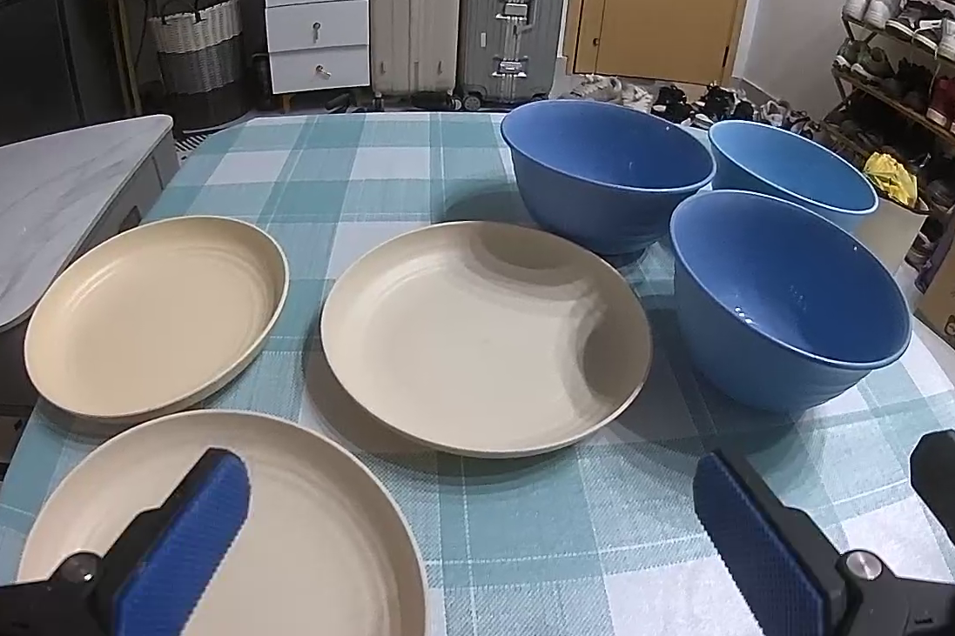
Input: Looking through the camera, how would the large cream plate at (164, 309) have to move, left/right, up/down and forward/back, to end up at the beige plate at (479, 336)? Give it in cm. Round it. Count left and up and forward as positive.
Output: (-22, -2, 0)
Input: Is the beige plate at (479, 336) less than 35 cm wide?
Output: yes
